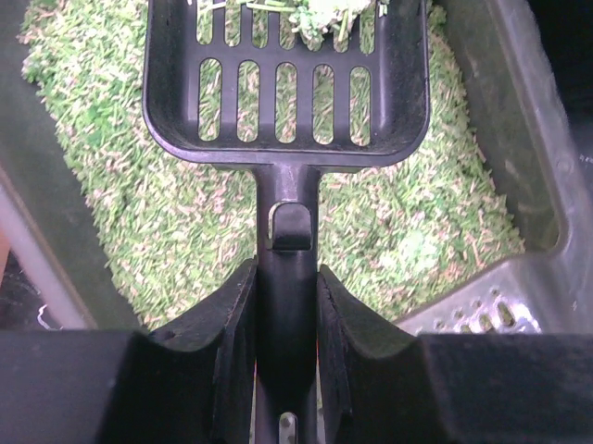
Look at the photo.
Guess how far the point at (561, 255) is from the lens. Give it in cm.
15.5 centimetres
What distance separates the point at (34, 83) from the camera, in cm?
21.9 centimetres
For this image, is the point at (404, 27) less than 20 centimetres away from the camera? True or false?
true
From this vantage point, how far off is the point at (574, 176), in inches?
5.9 inches
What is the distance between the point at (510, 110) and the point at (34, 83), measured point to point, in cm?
26.5 centimetres
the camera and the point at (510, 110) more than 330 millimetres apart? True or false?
false
